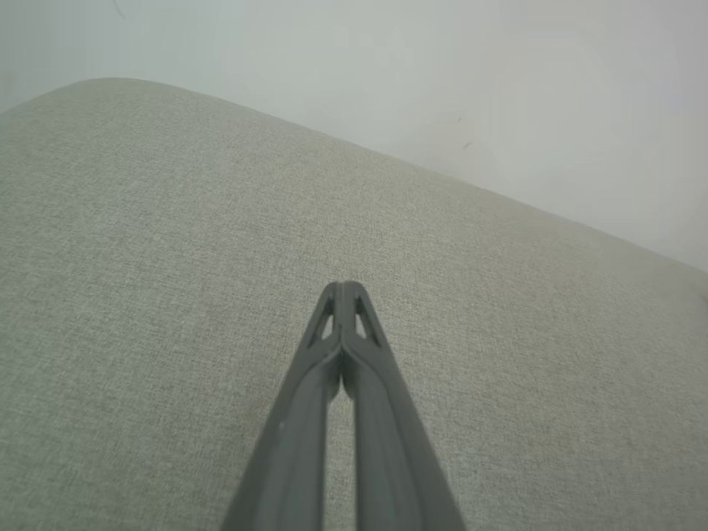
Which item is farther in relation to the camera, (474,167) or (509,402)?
(474,167)

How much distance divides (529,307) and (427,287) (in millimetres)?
84

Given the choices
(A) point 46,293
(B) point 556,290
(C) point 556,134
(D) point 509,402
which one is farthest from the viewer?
(C) point 556,134

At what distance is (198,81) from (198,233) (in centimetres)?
45.2

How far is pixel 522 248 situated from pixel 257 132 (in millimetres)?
277

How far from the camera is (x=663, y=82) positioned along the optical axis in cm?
54.2

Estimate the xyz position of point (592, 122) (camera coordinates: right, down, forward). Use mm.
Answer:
(388, -233, 585)

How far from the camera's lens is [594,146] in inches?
24.00

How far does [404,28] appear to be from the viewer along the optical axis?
50.2 cm

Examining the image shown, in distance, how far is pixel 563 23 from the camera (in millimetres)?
497

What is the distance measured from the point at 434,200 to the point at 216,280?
0.764 ft

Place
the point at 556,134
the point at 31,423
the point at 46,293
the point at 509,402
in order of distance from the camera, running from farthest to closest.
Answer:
1. the point at 556,134
2. the point at 509,402
3. the point at 46,293
4. the point at 31,423

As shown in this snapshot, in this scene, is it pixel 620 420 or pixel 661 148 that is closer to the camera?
pixel 620 420

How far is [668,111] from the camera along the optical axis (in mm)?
570

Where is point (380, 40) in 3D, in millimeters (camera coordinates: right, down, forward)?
(39, -330, 512)

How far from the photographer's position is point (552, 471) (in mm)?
190

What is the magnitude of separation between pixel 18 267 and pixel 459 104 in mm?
584

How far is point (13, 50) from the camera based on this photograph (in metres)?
0.51

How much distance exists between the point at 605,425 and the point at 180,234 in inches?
11.22

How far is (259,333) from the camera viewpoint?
0.611 ft

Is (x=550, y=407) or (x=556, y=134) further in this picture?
(x=556, y=134)

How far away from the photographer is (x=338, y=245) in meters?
0.25

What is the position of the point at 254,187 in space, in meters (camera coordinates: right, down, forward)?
(-0.077, -0.059, 0.269)
